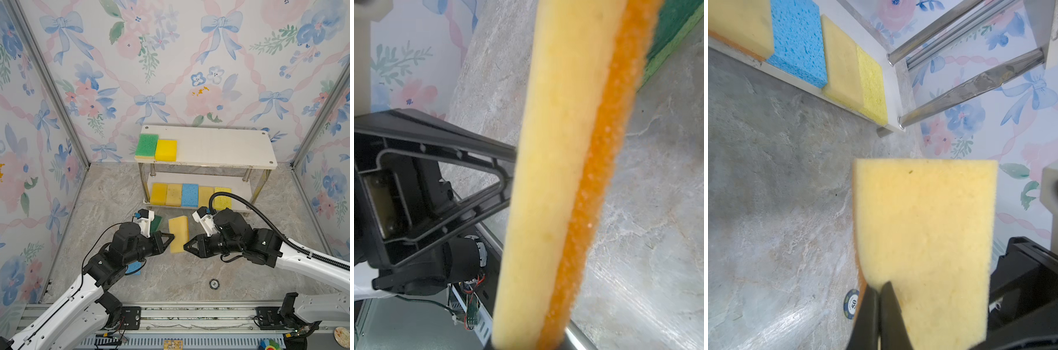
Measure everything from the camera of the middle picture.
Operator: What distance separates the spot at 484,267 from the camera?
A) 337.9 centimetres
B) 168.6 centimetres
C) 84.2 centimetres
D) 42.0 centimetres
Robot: D
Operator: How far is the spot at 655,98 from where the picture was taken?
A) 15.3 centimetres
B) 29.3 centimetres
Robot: B
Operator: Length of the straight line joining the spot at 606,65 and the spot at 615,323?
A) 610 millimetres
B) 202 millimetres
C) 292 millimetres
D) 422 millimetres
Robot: C
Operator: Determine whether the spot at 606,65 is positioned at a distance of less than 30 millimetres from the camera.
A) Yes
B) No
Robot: B
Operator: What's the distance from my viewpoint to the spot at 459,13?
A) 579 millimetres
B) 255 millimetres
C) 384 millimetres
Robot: A
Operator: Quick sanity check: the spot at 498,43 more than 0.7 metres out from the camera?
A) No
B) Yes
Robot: A
